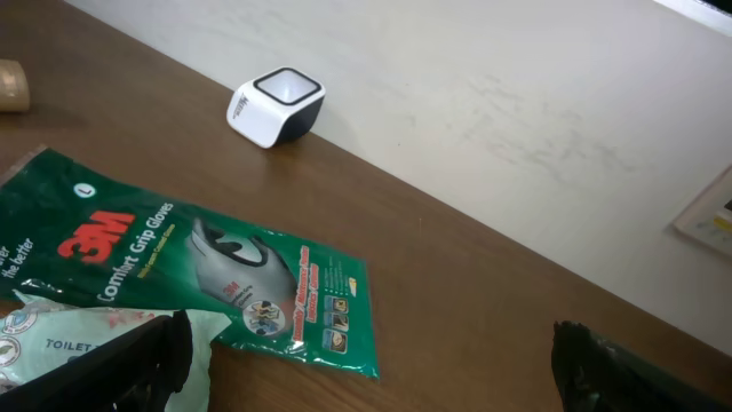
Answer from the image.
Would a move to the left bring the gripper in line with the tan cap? Yes
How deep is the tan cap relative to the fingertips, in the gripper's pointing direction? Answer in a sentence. Measured along the approach axis, the fingertips are short of the tan cap by 0.291 m.
